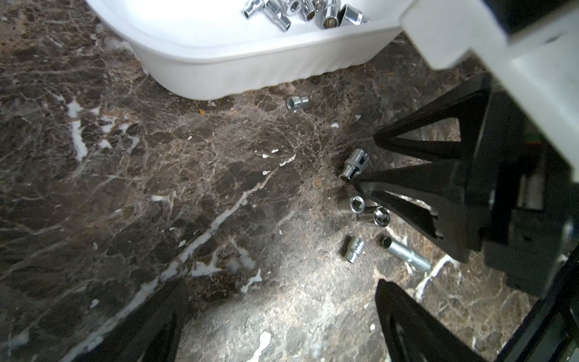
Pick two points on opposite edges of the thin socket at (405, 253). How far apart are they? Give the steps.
True span ~ 5.0 cm
Edge pixels: (382, 240), (431, 268)
Apparent span = sqrt((431 - 382)**2 + (268 - 240)**2) = 56 px
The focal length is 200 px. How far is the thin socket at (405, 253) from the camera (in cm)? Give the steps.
Depth = focal length * true span / apparent span = 200 * 5.0 / 56 = 17.9 cm
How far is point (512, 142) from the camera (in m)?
0.086
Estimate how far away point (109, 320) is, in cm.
12.0
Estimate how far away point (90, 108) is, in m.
0.137
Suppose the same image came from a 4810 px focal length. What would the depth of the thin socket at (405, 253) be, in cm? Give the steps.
Depth = focal length * true span / apparent span = 4810 * 5.0 / 56 = 429.5 cm
